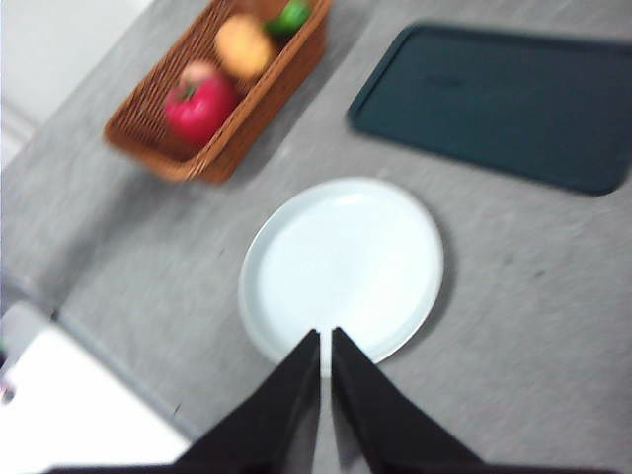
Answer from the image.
which one is more distant the spot at pixel [409, 277] or the spot at pixel [60, 328]
A: the spot at pixel [60, 328]
B: the spot at pixel [409, 277]
Answer: A
How far away from the viewer does the spot at pixel [322, 455] sit?
A: 34.0cm
B: 53.1cm
Answer: A
How far away from the viewer does the spot at pixel [567, 255] sit?
A: 34.1cm
B: 18.6cm
Answer: A
What distance separates the spot at pixel [284, 371] from the camera?
A: 4.6cm
B: 2.3cm
C: 9.5cm
Answer: C
ok so the spot at pixel [579, 188] and the spot at pixel [213, 224], which one is further away from the camera in this shot
A: the spot at pixel [579, 188]
B: the spot at pixel [213, 224]
Answer: B
how far the spot at pixel [322, 455] from the spot at pixel [409, 277]
A: 25.5cm
B: 15.5cm
Answer: B
